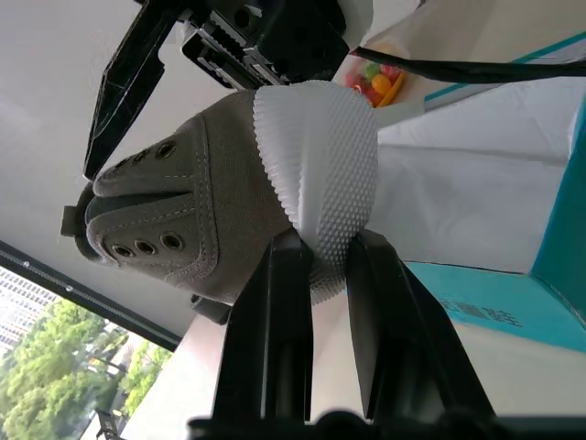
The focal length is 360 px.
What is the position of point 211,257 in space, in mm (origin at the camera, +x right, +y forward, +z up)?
(-25, 110, -11)

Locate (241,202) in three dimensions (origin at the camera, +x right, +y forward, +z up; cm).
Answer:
(-1.5, 10.6, 0.6)

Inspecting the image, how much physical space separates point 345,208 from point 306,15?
9.3cm

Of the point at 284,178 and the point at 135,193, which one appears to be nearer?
the point at 284,178

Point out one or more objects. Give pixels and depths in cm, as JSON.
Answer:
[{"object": "rubber toe cap", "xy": [320, 173], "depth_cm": 8.4}]

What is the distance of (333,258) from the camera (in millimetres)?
87

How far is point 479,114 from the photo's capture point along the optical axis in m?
0.234

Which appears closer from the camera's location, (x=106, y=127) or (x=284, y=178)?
(x=284, y=178)

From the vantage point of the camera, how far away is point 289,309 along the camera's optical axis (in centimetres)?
6.5

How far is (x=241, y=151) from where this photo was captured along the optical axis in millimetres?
106

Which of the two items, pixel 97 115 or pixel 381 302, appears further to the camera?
pixel 97 115

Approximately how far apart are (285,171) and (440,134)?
0.686 ft

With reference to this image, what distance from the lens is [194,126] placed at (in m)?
0.114

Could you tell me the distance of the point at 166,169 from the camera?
11.3 centimetres

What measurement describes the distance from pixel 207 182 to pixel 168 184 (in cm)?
1.5

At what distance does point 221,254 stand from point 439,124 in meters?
0.205

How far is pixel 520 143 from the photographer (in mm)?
227

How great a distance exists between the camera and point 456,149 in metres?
0.257
